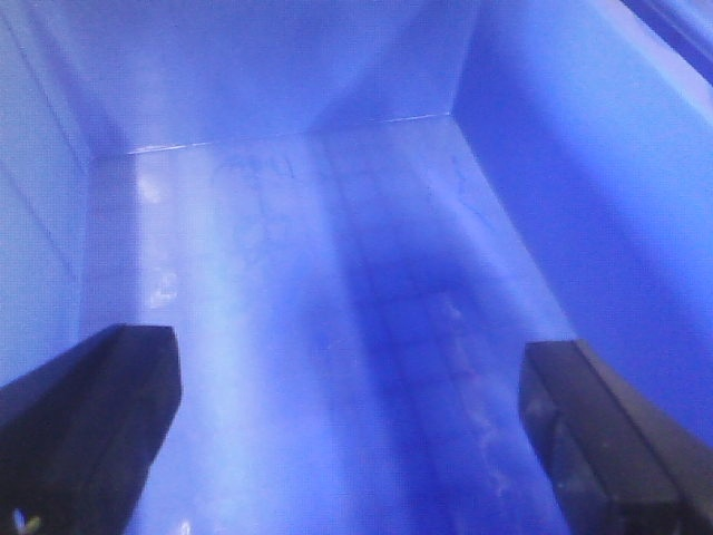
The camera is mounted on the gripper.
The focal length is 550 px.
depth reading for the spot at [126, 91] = 40.8 cm
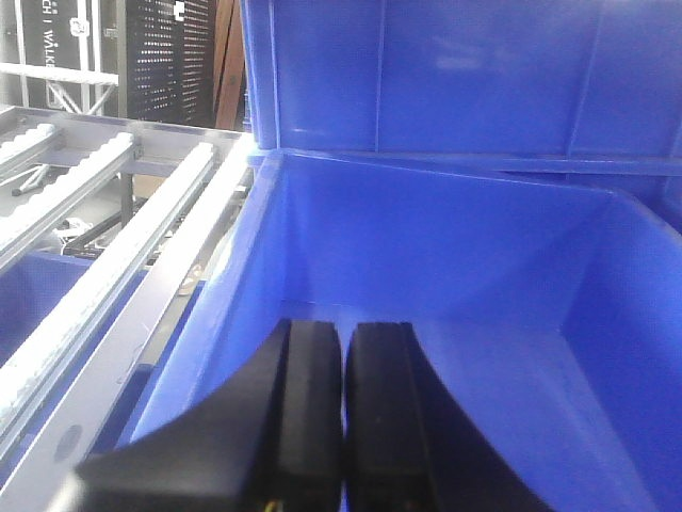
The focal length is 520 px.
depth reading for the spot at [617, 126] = 51.7 cm
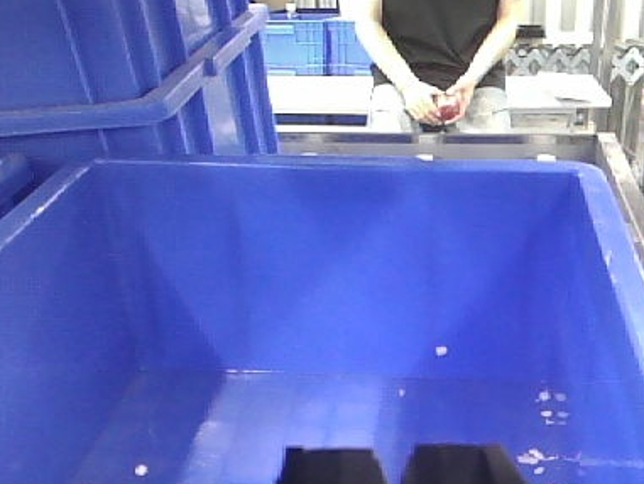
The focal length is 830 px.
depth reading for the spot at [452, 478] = 10.5 cm
